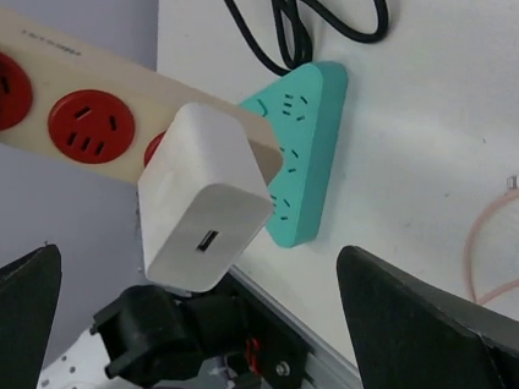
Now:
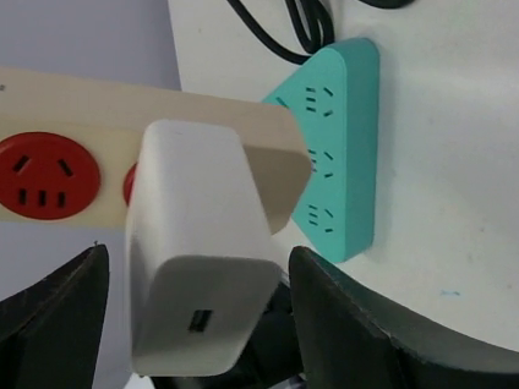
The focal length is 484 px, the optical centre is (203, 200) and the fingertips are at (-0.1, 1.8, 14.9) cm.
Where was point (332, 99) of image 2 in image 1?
[306, 107]
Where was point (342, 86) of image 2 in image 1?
[316, 97]
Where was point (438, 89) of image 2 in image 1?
[390, 113]
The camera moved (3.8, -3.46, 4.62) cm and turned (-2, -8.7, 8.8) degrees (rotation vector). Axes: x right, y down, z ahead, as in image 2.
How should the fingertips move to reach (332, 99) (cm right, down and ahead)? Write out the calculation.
Match in image 1: (306, 107)
Lens distortion: small
With the camera's turn undone = (306, 107) rotated by (2, 8.7, -8.8) degrees = (369, 64)
Disparity in x = 369 - 332 = 37 px
Pixels from centre = 369 - 203 = 166 px
Depth = (focal length * move right - pixels from centre * move ahead) / disparity = (484 * 3.8 - 166 * 4.62) / 37 = (1839.2 - 766.92) / 37 = 1072.28 / 37 = 29.0 cm
Right of the camera = (x - centre x) * depth / focal length = (332 - 203) * 29.0 / 484 = 7.7 cm
Down from the camera = (y - centre y) * depth / focal length = (99 - 200) * 29.0 / 484 = -6.1 cm
From the fingertips = (right, down, depth) - fingertips = (7.7, -6.1, 29.0) - (-0.1, 1.8, 14.9) = (7.8, -7.9, 14.1) cm
Between the fingers? no
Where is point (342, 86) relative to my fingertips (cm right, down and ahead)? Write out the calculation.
Match in image 1: (316, 97)
Lens distortion: small
With the camera's turn undone = (316, 97) rotated by (2, 8.7, -8.8) degrees = (378, 51)
Disparity in x = 378 - 342 = 36 px
Pixels from centre = 378 - 203 = 175 px
Depth = (focal length * move right - pixels from centre * move ahead) / disparity = (484 * 3.8 - 175 * 4.62) / 36 = (1839.2 - 808.5) / 36 = 1030.7 / 36 = 28.6 cm
Right of the camera = (x - centre x) * depth / focal length = (342 - 203) * 28.6 / 484 = 8.2 cm
Down from the camera = (y - centre y) * depth / focal length = (86 - 200) * 28.6 / 484 = -6.7 cm
From the fingertips = (right, down, depth) - fingertips = (8.2, -6.7, 28.6) - (-0.1, 1.8, 14.9) = (8.3, -8.5, 13.7) cm
Between the fingers? no
